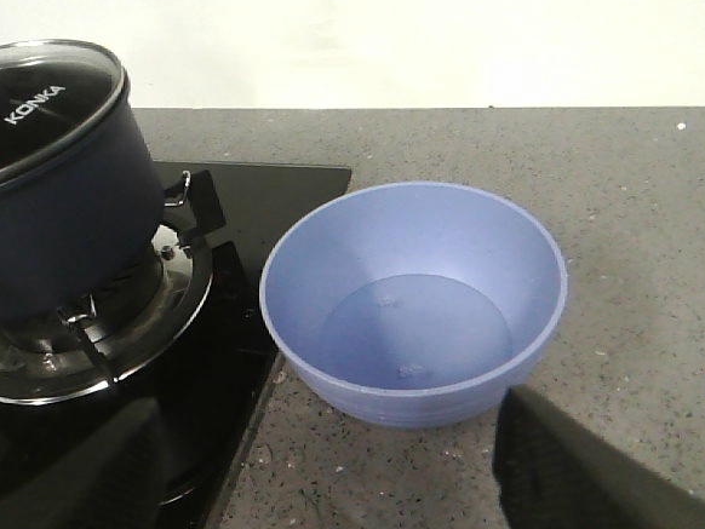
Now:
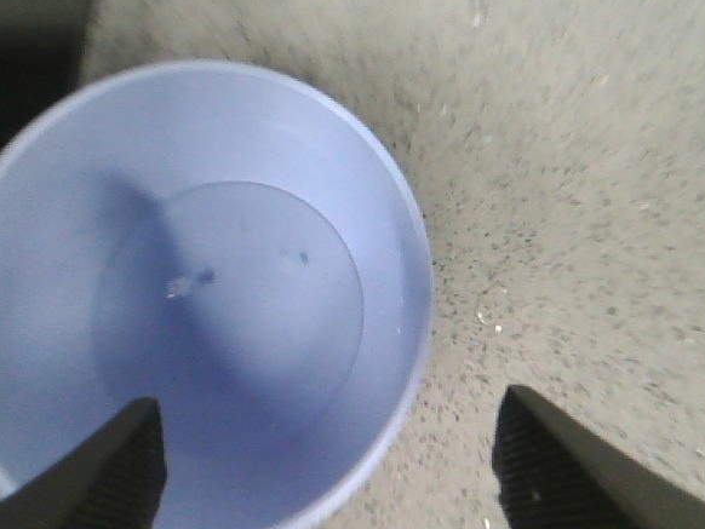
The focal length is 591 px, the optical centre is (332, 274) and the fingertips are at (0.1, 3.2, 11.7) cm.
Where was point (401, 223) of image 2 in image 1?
[547, 274]
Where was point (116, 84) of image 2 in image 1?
[366, 191]
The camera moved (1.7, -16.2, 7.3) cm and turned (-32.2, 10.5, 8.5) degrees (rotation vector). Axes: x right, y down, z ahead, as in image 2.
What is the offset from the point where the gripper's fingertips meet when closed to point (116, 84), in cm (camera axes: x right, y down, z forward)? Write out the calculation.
Same point in image 1: (366, 191)
Lens distortion: small
With the camera's turn undone = (366, 191) rotated by (32.2, -10.5, -8.5) degrees = (201, -225)
Parallax in y = -225 - 84 = -309 px
Pixels from centre = -225 - 274 = -499 px
Depth = (focal length * move down - pixels from centre * move ahead) / parallax = (591 * (-16.2) - (-499) * 7.3) / (-309) = (-9574.2 - (-3642.7)) / (-309) = -5931.5 / (-309) = 19.2 cm
Right of the camera = (x - centre x) * depth / focal length = (116 - 332) * 19.2 / 591 = -7.0 cm
Down from the camera = (y - centre y) * depth / focal length = (84 - 274) * 19.2 / 591 = -6.2 cm
From the fingertips = (right, down, depth) - fingertips = (-7.0, -6.2, 19.2) - (0.1, 3.2, 11.7) = (-7.1, -9.4, 7.5) cm
Between the fingers? no
